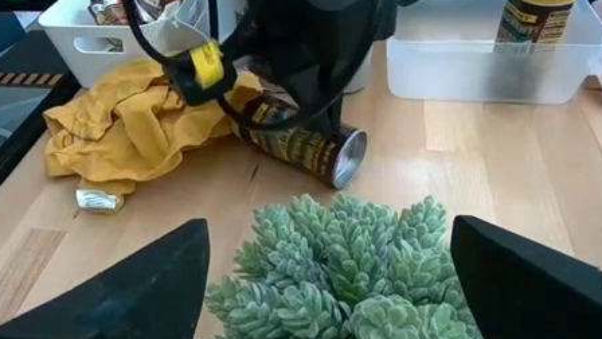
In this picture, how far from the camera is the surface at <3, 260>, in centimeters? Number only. 32.7
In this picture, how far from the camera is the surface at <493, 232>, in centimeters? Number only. 9.5
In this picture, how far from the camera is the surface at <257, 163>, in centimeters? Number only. 38.4
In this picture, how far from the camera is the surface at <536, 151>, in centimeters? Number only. 37.6
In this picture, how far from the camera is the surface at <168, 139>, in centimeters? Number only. 34.9
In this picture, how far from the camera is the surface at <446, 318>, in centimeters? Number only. 14.5
